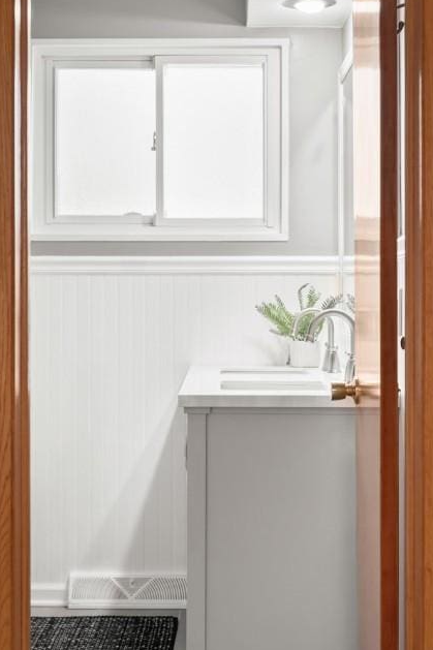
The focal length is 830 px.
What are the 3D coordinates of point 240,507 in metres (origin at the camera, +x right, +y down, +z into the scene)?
(0.07, 0.50, 2.28)

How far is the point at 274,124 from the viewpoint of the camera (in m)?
3.35

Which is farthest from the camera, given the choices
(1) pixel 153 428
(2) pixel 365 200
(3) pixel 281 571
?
(1) pixel 153 428

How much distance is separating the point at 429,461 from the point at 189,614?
3.63 ft

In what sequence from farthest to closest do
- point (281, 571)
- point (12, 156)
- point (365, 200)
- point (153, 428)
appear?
point (153, 428) → point (281, 571) → point (365, 200) → point (12, 156)

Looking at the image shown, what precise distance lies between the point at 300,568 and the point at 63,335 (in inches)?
58.4

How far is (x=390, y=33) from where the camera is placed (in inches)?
57.8

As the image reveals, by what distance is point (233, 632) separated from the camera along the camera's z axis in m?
2.28

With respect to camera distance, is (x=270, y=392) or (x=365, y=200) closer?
(x=365, y=200)

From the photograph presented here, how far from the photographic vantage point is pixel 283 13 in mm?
3192

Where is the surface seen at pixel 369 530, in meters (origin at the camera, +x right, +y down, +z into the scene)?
(0.32, 0.43, 1.75)

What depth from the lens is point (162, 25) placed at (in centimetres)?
333

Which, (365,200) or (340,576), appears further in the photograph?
(340,576)

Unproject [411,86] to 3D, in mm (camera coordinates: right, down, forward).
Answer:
(342, -418, 1435)

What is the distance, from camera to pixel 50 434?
3.34 meters

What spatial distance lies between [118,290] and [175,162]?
58 centimetres

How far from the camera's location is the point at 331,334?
9.16 ft

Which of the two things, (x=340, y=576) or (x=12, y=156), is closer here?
(x=12, y=156)

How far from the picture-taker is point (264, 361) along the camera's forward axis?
3.37m

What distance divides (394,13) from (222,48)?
6.46 ft

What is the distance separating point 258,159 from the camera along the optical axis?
135 inches

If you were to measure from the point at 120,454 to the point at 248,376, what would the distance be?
0.63 m

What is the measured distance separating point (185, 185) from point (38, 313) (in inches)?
31.3
